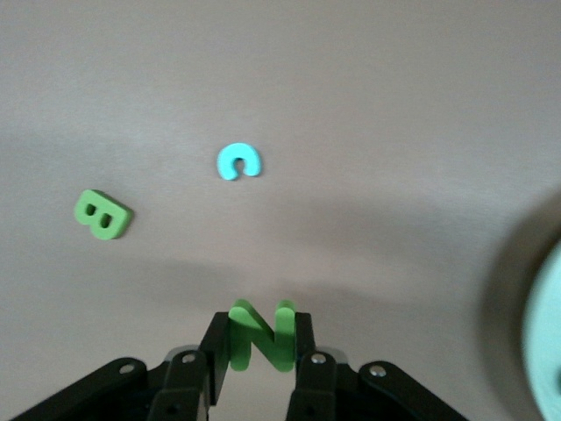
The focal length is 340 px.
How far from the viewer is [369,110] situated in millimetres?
211

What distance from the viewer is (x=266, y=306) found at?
0.223 meters

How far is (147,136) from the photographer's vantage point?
21.5cm

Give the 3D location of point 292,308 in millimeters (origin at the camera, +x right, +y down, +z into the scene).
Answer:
(4, 41, 149)

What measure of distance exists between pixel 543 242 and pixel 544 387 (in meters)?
0.091

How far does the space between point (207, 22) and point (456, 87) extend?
0.159 m

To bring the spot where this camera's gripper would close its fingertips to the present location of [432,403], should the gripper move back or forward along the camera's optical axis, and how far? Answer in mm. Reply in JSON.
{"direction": "back", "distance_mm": 70}

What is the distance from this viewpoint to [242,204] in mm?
217

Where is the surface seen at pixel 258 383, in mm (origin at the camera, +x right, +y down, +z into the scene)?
(-17, 114, 228)

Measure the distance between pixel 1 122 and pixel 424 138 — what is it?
269 mm

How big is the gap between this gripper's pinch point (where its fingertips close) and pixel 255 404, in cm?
9.3

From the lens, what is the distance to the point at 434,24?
0.206m

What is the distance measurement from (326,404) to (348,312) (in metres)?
0.140

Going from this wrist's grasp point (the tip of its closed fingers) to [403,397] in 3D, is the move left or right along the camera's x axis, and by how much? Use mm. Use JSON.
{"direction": "right", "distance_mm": 45}

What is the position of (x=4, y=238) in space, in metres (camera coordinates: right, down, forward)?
(-0.183, 0.016, 0.221)

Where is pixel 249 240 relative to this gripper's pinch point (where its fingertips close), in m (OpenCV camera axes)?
(-0.011, -0.045, 0.055)

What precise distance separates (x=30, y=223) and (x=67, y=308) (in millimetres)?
61

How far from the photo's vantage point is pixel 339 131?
0.213 meters

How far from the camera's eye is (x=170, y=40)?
209 mm

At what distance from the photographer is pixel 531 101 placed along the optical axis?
0.688 ft

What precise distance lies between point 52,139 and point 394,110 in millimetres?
218

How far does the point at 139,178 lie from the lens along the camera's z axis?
0.217 meters
